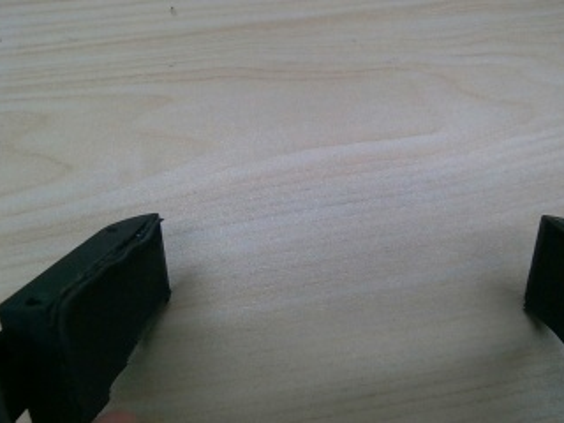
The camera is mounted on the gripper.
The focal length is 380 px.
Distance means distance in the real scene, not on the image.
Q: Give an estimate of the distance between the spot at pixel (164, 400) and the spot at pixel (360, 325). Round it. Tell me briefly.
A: Estimated: 5 centimeters.
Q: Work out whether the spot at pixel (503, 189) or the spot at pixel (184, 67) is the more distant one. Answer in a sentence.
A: That's the spot at pixel (184, 67).
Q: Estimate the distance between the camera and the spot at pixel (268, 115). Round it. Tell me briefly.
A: Approximately 13 centimeters.
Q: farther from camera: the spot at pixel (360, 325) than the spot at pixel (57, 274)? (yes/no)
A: yes
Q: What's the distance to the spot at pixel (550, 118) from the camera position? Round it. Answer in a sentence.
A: Its depth is about 12 centimeters.
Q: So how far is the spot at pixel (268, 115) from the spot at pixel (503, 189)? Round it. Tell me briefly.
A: approx 8 centimeters
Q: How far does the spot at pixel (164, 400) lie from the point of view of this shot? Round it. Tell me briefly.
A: Roughly 9 centimeters from the viewpoint.
